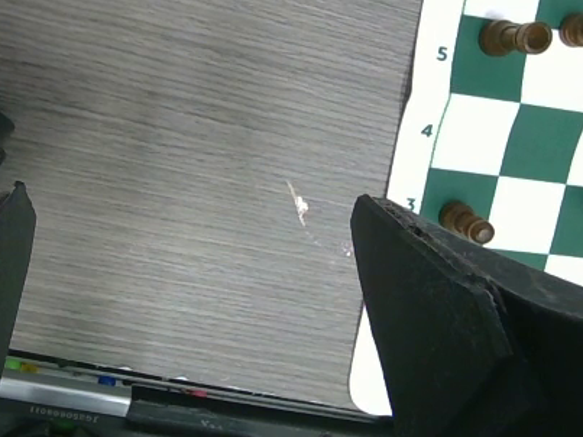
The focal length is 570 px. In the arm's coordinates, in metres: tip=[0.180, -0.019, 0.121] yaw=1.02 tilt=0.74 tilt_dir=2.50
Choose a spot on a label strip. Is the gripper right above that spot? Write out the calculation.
Label strip: at (70, 389)
Going straight down, the gripper lands at: (175, 145)
Gap right in the picture ≈ -0.052 m
Gap up in the picture ≈ -0.120 m
Picture right, in the arm's axes = (cos(yaw), sin(yaw)) = (cos(1.02), sin(1.02)) = (0.523, 0.852)
Picture up, in the arm's axes = (-sin(yaw), cos(yaw)) = (-0.852, 0.523)
Move = gap right · picture right + gap up · picture up = -0.052 · (0.523, 0.852) + (-0.120) · (-0.852, 0.523) = (0.075, -0.107) m
Target = tip + move = (0.180, -0.019) + (0.075, -0.107) = (0.255, -0.126) m
Length of the move = √(0.075² + (-0.107)²) = 0.131 m
Lined up (within 0.02 m)? 0.131 ≥ 0.02, so no
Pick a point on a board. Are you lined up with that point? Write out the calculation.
Board: at (449, 35)
Going straight down, the gripper lands at: (175, 145)
Gap right in the picture ≈ 0.126 m
Gap up in the picture ≈ 0.051 m
Picture right, in the arm's axes = (cos(yaw), sin(yaw)) = (cos(1.02), sin(1.02)) = (0.523, 0.852)
Picture up, in the arm's axes = (-sin(yaw), cos(yaw)) = (-0.852, 0.523)
Move = gap right · picture right + gap up · picture up = 0.126 · (0.523, 0.852) + 0.051 · (-0.852, 0.523) = (0.022, 0.134) m
Target = tip + move = (0.180, -0.019) + (0.022, 0.134) = (0.202, 0.115) m
Length of the move = √(0.022² + 0.134²) = 0.136 m
Lined up (within 0.02 m)? 0.136 ≥ 0.02, so no
